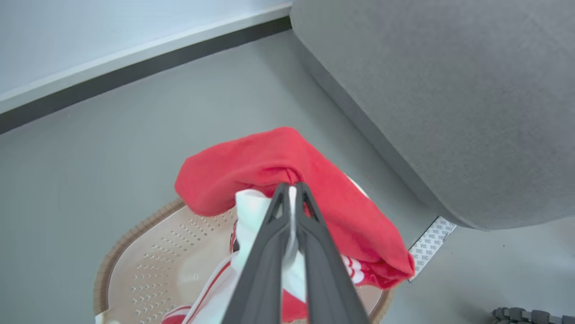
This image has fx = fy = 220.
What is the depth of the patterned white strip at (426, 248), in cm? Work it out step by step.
True size ≈ 4.9 cm
Opposite edges: (416, 240), (434, 255)
Apparent size = √((434 - 416)² + (255 - 240)²) = 23 px
Distance = focal length · true size / apparent size = 220 · 4.9 / 23 = 46.9 cm
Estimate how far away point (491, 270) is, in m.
0.457
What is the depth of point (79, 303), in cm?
31.3
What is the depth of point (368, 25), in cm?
29.9
